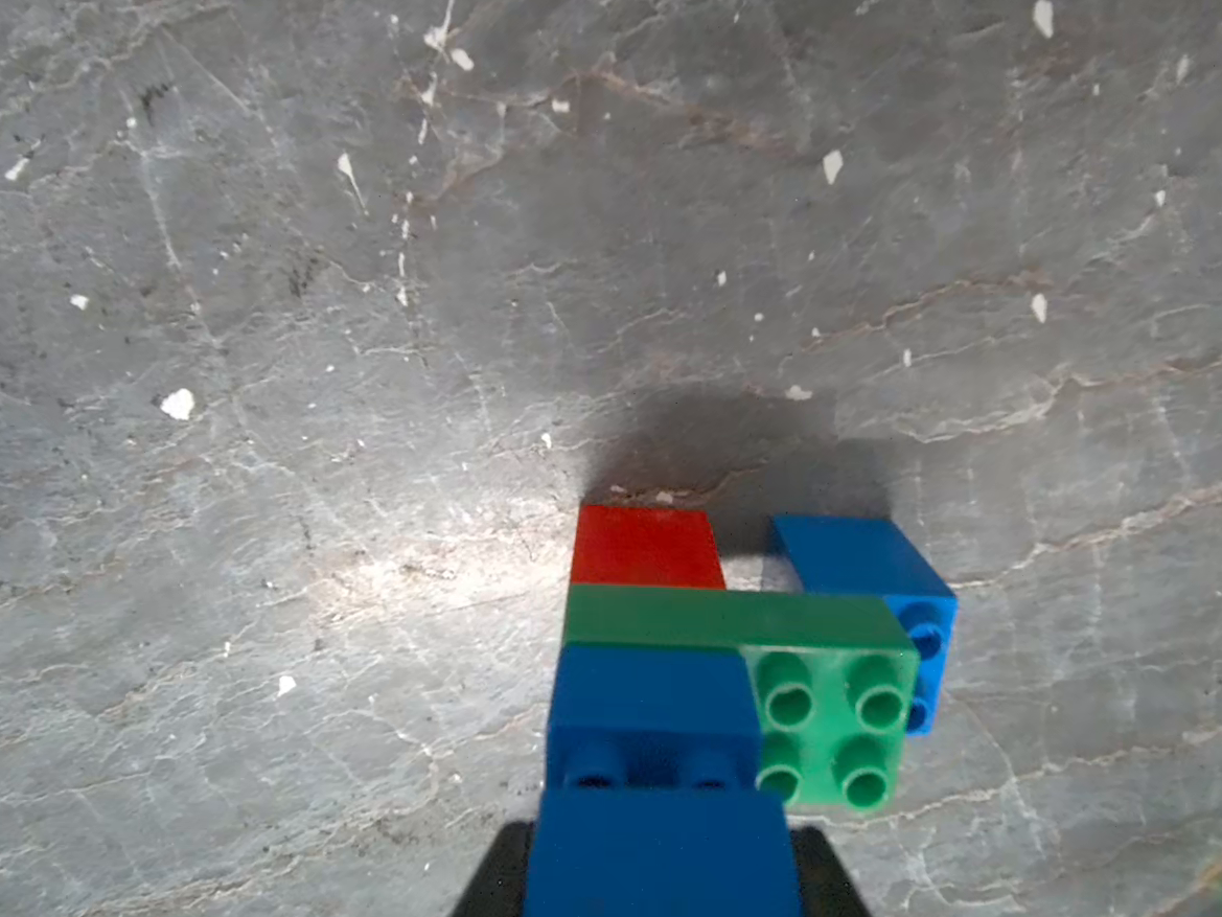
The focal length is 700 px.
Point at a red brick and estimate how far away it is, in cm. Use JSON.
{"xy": [639, 547], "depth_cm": 15.5}
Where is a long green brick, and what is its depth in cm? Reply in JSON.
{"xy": [832, 719], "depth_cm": 12.3}
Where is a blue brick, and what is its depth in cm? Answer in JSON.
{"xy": [665, 913], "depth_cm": 7.3}
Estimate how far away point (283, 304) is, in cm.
15.6
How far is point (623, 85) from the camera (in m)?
0.15
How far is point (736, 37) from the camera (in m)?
0.14
